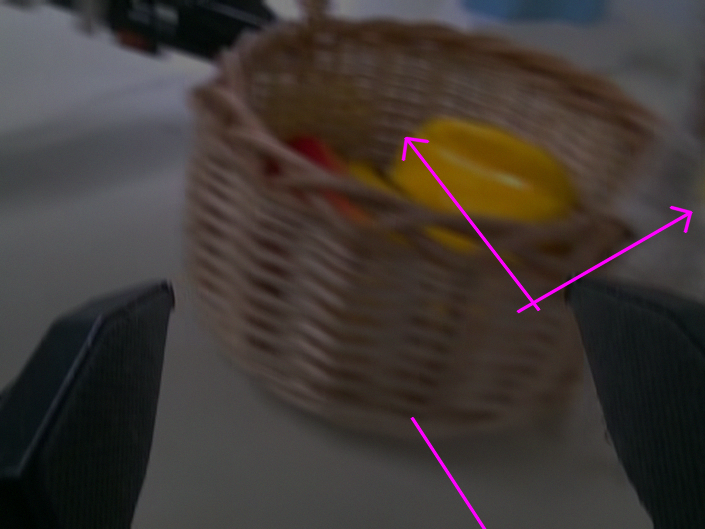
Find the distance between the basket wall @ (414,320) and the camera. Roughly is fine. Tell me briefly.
17 cm or so.
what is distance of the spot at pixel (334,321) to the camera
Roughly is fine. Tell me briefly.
About 18 cm from the camera.
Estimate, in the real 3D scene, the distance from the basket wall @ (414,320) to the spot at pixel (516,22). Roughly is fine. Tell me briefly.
Somewhere around 43 cm.
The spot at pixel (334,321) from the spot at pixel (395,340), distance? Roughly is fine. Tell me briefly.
Roughly 2 cm.
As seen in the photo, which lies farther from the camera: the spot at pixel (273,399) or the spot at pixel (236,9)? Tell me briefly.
The spot at pixel (236,9) is more distant.
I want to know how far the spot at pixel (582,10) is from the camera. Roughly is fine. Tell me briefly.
Close to 52 cm.
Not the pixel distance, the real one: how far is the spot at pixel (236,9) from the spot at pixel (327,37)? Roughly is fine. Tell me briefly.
It comes to 6 cm.
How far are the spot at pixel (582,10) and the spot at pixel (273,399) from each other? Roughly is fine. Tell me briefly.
Close to 47 cm.
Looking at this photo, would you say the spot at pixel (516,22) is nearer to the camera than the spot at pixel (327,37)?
nope
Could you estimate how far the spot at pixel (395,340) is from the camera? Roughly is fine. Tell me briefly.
About 18 cm from the camera.
